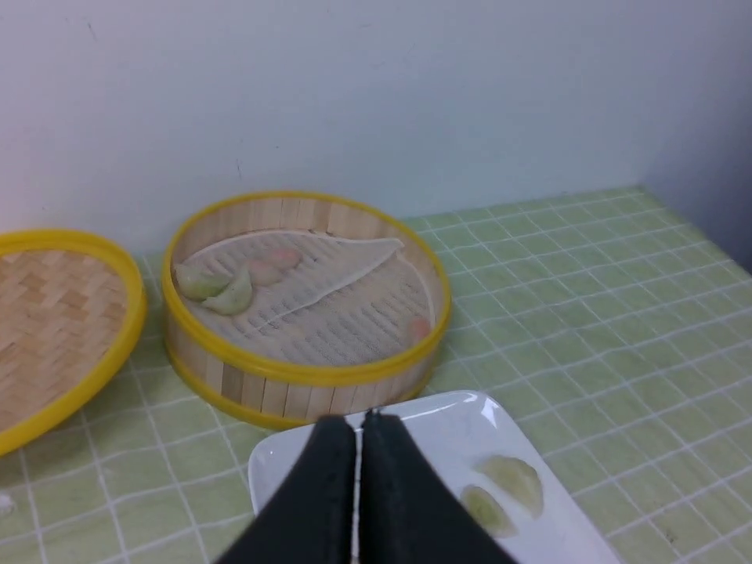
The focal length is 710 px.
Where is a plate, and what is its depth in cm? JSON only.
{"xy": [463, 429], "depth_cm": 59.5}
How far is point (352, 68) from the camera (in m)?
0.684
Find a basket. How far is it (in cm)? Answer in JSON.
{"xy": [275, 392], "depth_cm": 54.7}
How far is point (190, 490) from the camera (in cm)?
51.7
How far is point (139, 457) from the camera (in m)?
0.532
